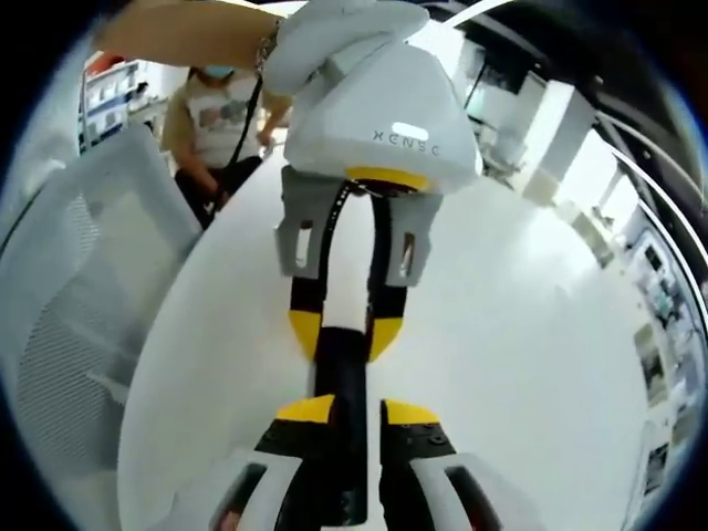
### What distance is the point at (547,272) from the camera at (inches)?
The depth is 13.8 inches.

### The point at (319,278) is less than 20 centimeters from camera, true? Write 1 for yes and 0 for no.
1

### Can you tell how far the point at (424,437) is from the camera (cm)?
Roughly 6.8 centimeters.

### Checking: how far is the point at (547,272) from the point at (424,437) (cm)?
My estimate is 46.3 centimeters.

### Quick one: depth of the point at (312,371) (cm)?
About 17.1 centimeters from the camera.

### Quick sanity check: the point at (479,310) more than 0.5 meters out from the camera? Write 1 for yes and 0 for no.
0

